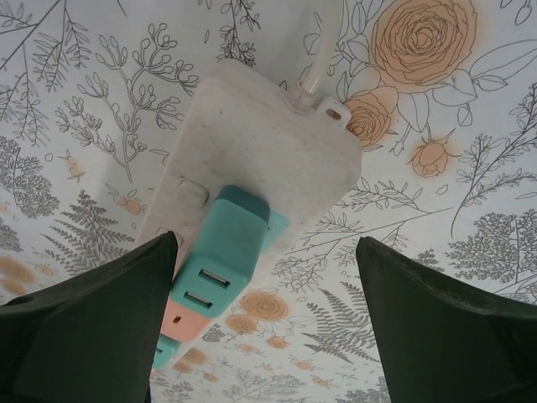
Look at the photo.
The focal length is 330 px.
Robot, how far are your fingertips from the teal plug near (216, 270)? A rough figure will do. 0.03 m.
